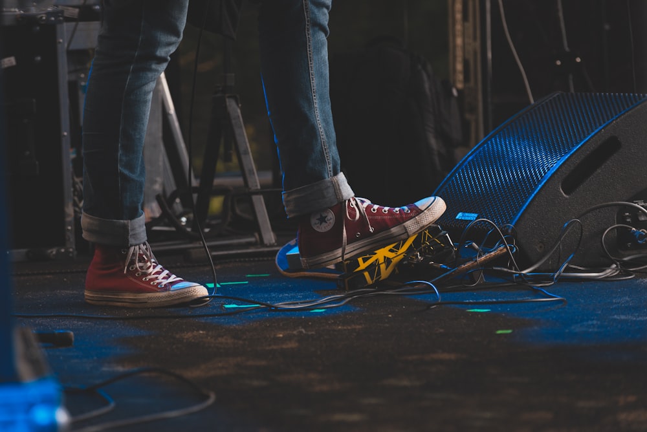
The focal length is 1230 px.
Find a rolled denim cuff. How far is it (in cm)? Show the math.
Pixel: (317, 196)
Edges: (284, 205), (349, 185)
Size in the image = sqrt((349 - 284)**2 + (205 - 185)**2) = 68 px
True size ~ 12.8 cm
Distance from the camera = focal length * true size / size in the image = 1230 * 12.8 / 68 = 231.5 cm
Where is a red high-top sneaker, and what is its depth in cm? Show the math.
Pixel: (360, 229)
Edges: (298, 244), (446, 207)
Size in the image = sqrt((446 - 298)**2 + (244 - 207)**2) = 153 px
True size ~ 28.7 cm
Distance from the camera = focal length * true size / size in the image = 1230 * 28.7 / 153 = 230.7 cm
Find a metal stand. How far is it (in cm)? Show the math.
Pixel: (226, 134)
Edges: (224, 37), (263, 243)
Size in the image = sqrt((263 - 224)**2 + (243 - 37)**2) = 210 px
True size ~ 52.7 cm
Distance from the camera = focal length * true size / size in the image = 1230 * 52.7 / 210 = 308.7 cm
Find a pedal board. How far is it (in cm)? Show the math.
Pixel: (394, 259)
Edges: (337, 280), (448, 238)
Size in the image = sqrt((448 - 337)**2 + (280 - 238)**2) = 119 px
True size ~ 23.4 cm
Distance from the camera = focal length * true size / size in the image = 1230 * 23.4 / 119 = 241.9 cm
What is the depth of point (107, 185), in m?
2.25
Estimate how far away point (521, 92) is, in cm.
400.6
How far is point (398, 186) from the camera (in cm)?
355.9
